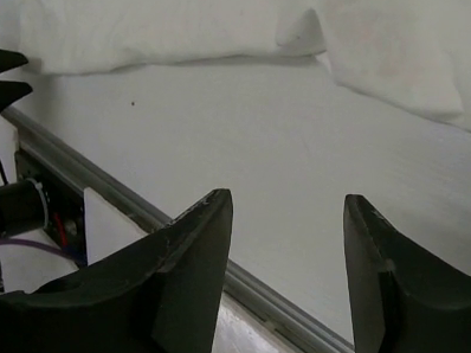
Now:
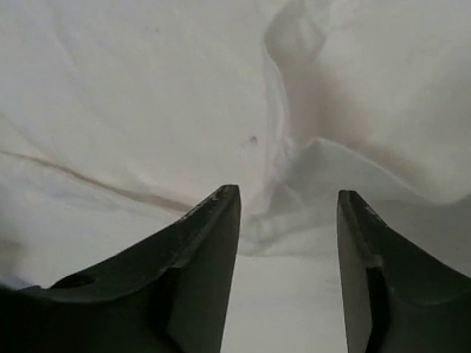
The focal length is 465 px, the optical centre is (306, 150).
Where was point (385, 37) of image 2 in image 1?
out of view
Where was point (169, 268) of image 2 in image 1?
on the gripper
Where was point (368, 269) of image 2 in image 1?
on the gripper
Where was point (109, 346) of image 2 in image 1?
on the gripper
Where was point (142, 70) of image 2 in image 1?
out of view
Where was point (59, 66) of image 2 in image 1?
out of view
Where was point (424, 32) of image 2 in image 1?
out of view
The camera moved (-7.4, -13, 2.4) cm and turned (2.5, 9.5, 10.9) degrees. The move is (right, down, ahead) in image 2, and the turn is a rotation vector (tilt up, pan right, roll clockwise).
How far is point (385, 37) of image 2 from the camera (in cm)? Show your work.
In image 1: out of view, so can't triangulate
Depth ≈ 19.1 cm
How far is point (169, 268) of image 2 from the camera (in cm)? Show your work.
In image 1: it moves with the camera, so can't triangulate
Depth ≈ 8.5 cm
